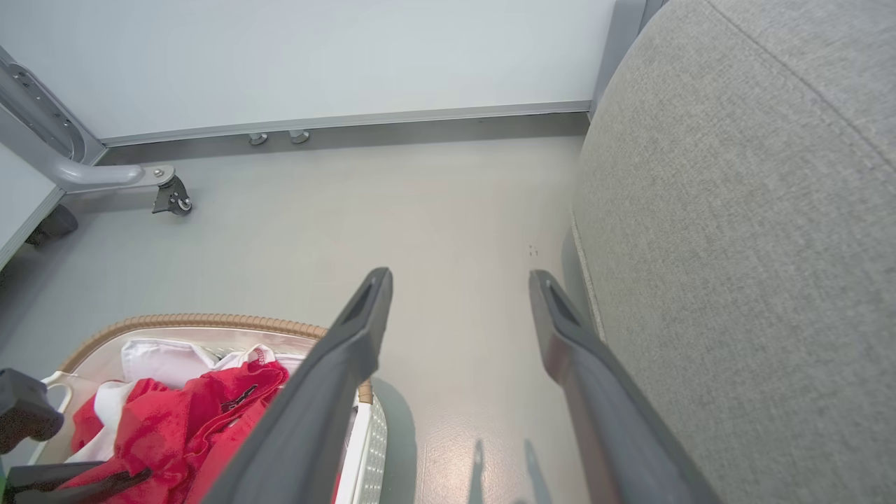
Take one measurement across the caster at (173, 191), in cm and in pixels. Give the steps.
Physical size ≈ 6.3 cm
Edge pixels: (172, 212), (175, 175)
Size in the image = √((175 - 172)² + (212 - 175)²) = 37 px
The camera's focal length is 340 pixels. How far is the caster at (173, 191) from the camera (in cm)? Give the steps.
Distance from the camera = focal length · physical size / size in the image = 340 · 6.3 / 37 = 57.9 cm
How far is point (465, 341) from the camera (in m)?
0.424
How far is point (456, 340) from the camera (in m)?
0.425
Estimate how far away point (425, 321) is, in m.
0.443
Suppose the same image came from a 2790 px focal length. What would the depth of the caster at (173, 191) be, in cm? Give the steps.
Distance from the camera = focal length · physical size / size in the image = 2790 · 6.3 / 37 = 475.1 cm
